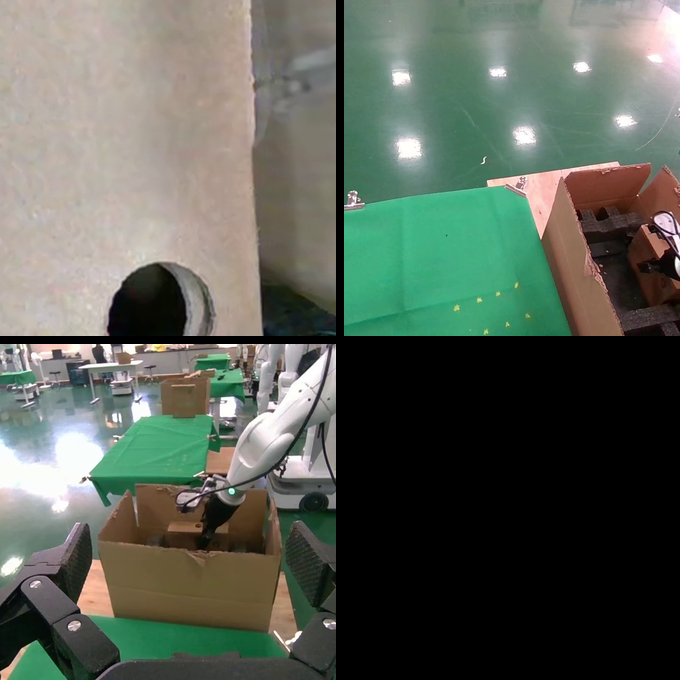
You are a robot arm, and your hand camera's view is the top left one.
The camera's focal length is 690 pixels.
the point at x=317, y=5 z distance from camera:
155 millimeters
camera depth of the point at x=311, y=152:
157 millimeters
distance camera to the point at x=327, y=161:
154 millimeters
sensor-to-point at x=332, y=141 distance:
153 millimeters
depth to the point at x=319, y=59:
155 millimeters
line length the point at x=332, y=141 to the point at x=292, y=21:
28 millimeters
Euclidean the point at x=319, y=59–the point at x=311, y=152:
20 millimeters
